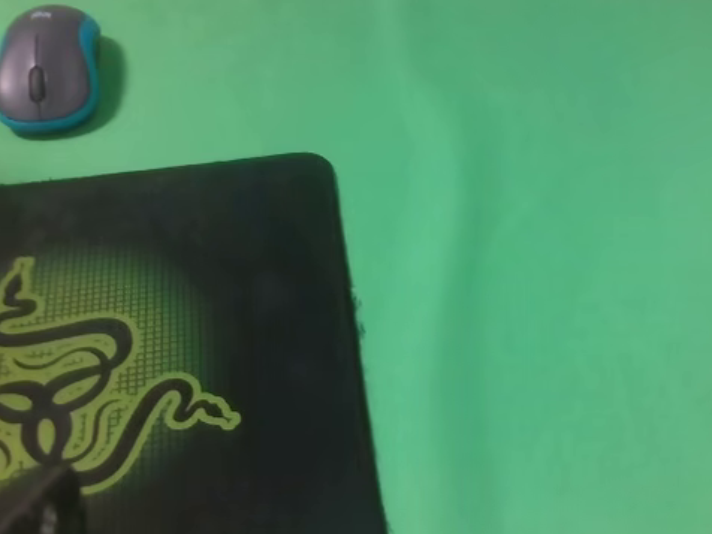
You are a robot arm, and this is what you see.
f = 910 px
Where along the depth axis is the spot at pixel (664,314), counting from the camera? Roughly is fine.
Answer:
Approximately 0.43 meters
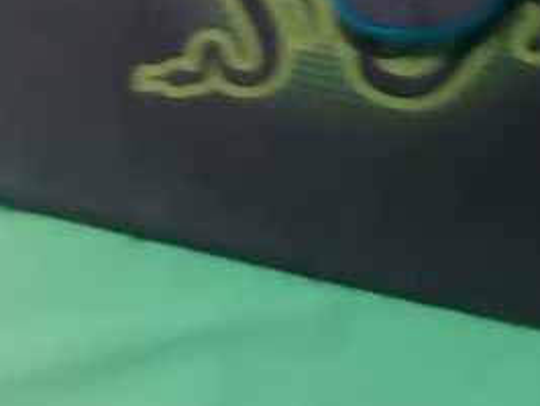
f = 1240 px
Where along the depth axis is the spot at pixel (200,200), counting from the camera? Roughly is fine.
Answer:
Approximately 0.40 meters
